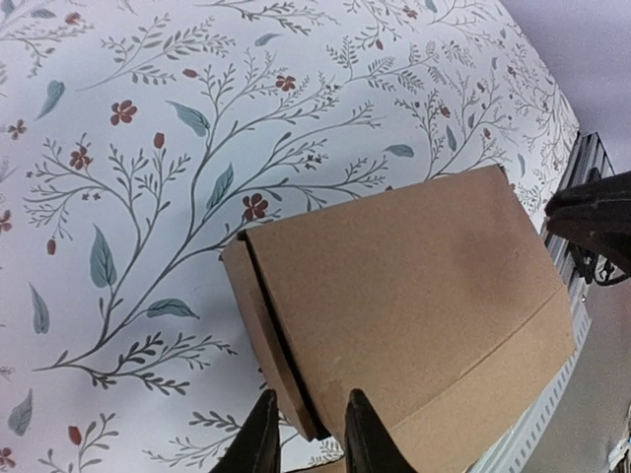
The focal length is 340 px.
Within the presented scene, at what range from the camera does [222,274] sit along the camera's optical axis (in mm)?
172

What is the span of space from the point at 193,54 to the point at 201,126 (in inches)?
2.12

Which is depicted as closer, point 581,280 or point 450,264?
point 450,264

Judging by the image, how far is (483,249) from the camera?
158 millimetres

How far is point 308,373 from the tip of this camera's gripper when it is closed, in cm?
1.9

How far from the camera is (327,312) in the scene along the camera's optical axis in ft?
0.400

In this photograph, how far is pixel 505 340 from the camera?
13.9 cm

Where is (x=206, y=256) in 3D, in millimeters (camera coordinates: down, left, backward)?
(13, 55, -170)

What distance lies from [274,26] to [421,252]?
0.617 feet

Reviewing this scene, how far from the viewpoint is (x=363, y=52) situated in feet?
0.783

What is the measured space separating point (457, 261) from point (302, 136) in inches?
4.68

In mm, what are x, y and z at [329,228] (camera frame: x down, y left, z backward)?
(-1, -7, -138)

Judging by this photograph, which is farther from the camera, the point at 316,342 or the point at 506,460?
the point at 506,460

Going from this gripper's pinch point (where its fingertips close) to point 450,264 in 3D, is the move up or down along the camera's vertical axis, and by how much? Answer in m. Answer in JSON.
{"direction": "up", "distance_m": 0.037}

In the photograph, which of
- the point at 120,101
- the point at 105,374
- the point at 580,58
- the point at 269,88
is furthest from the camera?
the point at 580,58

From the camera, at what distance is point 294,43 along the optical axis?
0.707 ft

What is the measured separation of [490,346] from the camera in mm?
135

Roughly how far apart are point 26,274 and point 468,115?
352mm

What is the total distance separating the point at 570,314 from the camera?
165mm

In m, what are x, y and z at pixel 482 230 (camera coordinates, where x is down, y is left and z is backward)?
(-0.001, -0.091, -0.164)

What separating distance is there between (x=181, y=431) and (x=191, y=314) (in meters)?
0.065

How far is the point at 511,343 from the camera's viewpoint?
14.0cm

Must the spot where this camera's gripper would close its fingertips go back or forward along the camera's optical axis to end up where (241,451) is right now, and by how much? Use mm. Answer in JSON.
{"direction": "back", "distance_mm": 30}

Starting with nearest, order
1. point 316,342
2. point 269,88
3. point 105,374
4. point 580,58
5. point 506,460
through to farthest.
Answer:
point 316,342
point 105,374
point 269,88
point 506,460
point 580,58

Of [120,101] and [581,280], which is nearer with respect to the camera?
[120,101]

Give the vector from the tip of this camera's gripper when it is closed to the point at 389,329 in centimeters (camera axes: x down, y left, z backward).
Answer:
(-1.4, -3.0, -3.3)

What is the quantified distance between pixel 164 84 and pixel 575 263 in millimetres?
448
